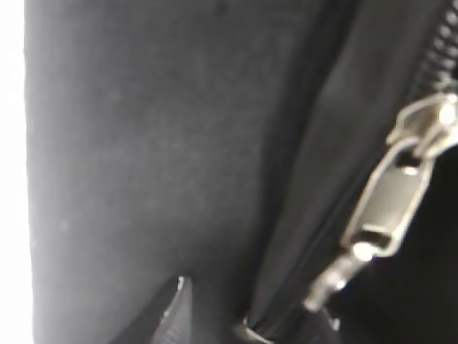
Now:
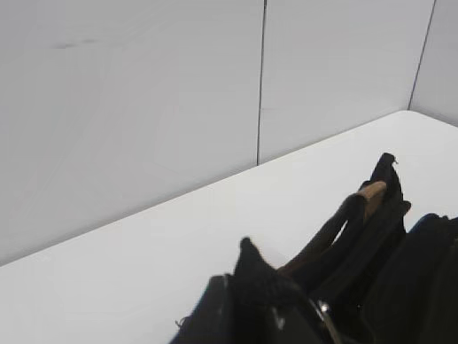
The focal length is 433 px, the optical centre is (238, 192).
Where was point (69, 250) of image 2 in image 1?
out of view
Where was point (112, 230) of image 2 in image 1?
out of view
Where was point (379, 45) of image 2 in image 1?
out of view
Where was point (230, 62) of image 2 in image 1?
out of view
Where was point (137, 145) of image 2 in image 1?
out of view
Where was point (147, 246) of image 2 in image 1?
out of view
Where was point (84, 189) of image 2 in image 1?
out of view
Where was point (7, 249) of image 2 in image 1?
out of view
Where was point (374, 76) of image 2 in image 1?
out of view
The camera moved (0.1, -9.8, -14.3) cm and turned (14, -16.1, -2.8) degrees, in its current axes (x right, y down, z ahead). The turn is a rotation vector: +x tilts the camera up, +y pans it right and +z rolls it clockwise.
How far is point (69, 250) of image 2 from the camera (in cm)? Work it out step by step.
Same point in image 1: out of view, so can't triangulate
Estimated depth ≈ 46.1 cm
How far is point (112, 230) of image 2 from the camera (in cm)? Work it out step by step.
Same point in image 1: out of view, so can't triangulate
Estimated depth ≈ 48.7 cm
